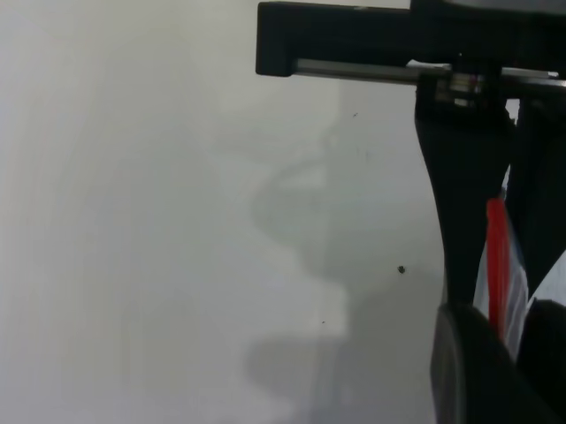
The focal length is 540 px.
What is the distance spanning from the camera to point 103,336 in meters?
0.325

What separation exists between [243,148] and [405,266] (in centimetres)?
12.7

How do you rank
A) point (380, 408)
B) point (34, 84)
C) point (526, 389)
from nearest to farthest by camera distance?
point (526, 389) → point (380, 408) → point (34, 84)

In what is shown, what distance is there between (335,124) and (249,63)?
2.89 inches

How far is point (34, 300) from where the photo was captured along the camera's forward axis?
1.088 feet

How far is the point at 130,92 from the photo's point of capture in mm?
366

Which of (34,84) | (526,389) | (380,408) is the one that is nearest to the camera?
(526,389)

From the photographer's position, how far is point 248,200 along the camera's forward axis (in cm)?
34.3

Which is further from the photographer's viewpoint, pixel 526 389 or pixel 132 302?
pixel 132 302

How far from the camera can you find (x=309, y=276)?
0.329 metres

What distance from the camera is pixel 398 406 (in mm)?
309

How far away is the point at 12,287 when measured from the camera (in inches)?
13.14

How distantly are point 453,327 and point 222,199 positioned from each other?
247mm

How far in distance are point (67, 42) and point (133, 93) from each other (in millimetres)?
61

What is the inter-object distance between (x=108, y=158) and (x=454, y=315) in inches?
11.39

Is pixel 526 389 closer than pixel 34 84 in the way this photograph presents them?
Yes

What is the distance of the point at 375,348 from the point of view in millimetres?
318

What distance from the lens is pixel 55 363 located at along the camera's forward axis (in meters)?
0.322

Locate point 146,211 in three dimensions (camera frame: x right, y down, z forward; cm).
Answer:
(-9.0, -0.4, 34.4)

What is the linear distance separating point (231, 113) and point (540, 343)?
0.277 m

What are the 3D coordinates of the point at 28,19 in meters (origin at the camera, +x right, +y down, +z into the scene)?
(-0.182, -0.139, 0.382)

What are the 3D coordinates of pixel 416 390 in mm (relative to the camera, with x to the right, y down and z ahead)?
(73, 99, 312)

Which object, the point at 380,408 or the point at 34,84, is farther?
the point at 34,84
